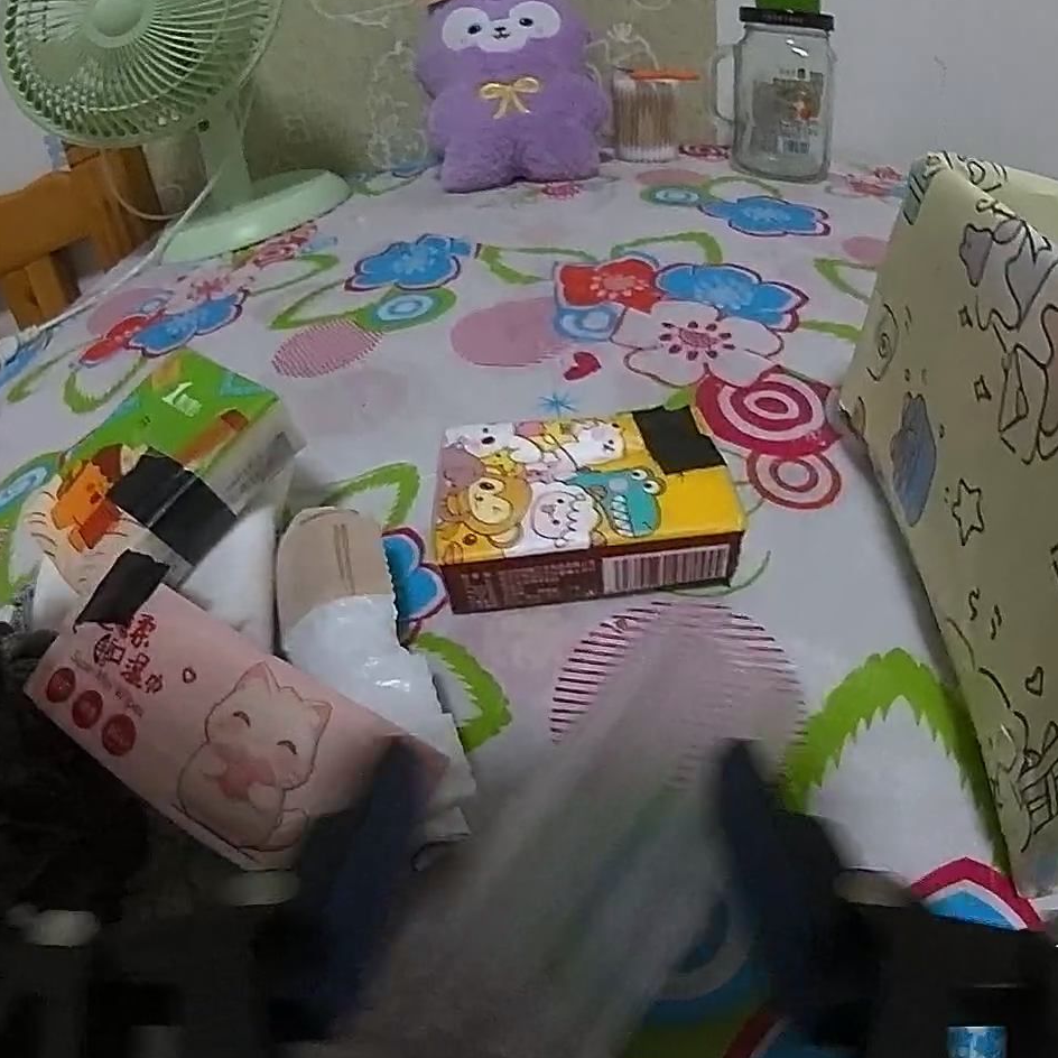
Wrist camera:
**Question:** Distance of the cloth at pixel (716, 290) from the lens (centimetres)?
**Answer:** Maybe 29.9 cm.

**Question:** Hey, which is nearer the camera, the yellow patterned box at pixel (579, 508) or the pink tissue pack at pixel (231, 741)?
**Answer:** The pink tissue pack is in front.

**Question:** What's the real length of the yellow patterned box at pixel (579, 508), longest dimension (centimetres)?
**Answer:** It's 7.3 cm long.

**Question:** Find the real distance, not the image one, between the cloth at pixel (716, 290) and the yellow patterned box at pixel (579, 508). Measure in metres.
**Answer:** About 0.193 m apart.

